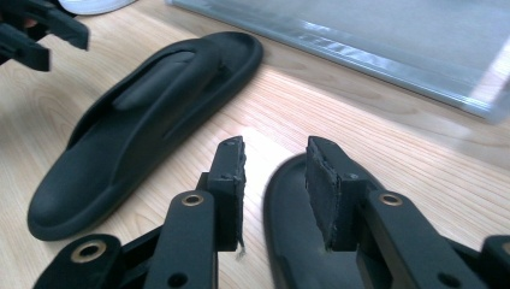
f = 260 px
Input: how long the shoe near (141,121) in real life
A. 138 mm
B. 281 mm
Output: B
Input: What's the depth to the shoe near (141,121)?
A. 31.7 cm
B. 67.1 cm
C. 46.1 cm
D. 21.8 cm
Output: D
